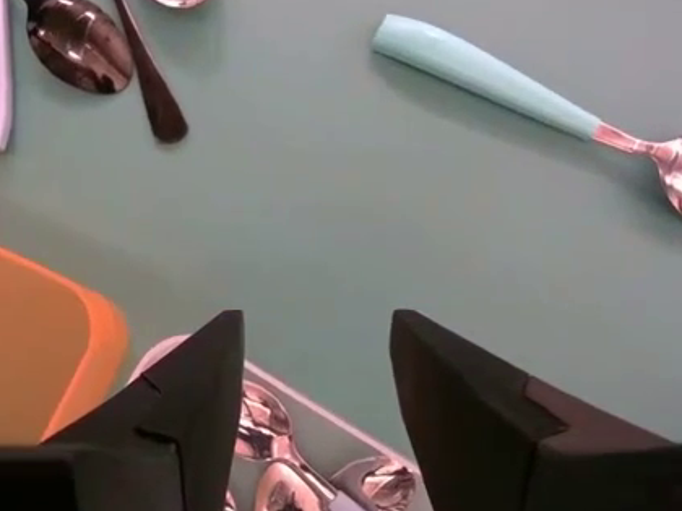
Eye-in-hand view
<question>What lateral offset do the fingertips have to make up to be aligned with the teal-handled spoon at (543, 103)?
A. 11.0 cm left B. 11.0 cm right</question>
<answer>B</answer>
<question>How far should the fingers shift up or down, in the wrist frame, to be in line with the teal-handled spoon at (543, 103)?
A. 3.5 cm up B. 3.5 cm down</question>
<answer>A</answer>
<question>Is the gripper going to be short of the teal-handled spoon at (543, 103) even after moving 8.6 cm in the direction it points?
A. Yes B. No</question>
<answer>A</answer>
